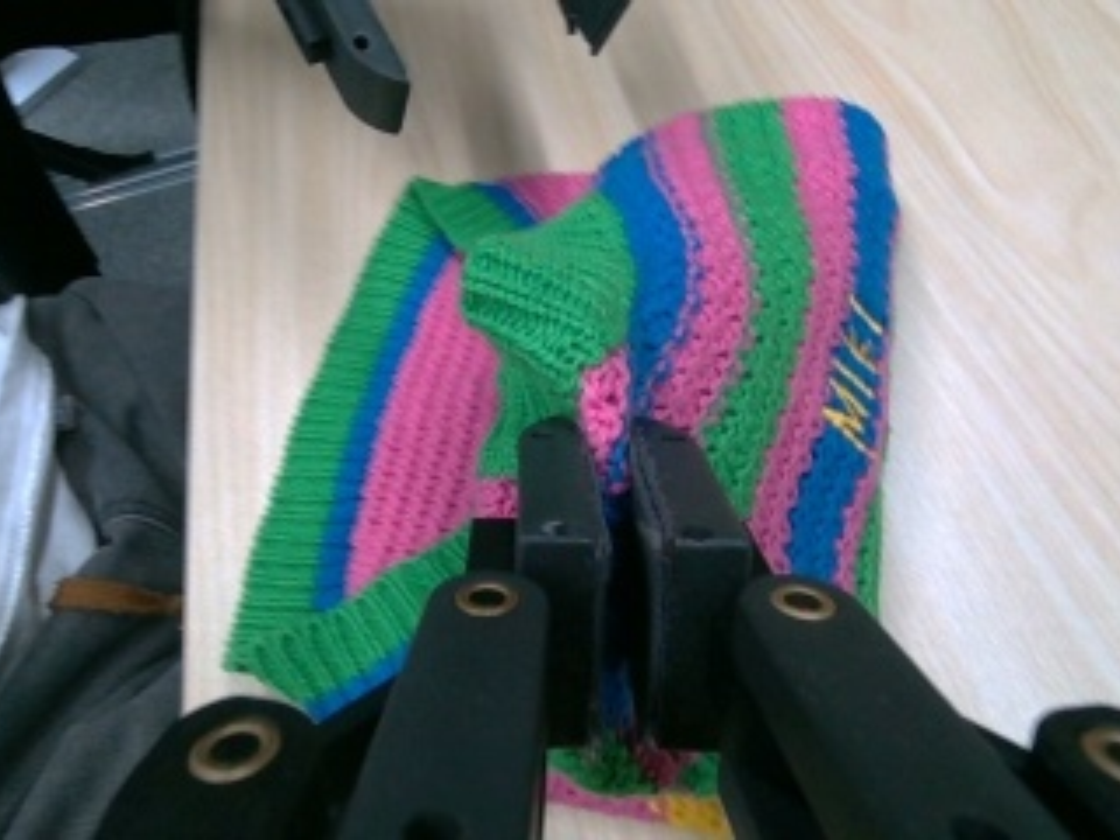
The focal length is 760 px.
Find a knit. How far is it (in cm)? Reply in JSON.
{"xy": [663, 288], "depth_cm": 14.3}
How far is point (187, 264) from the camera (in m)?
1.17
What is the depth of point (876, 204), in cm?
16.7
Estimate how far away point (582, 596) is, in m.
0.07
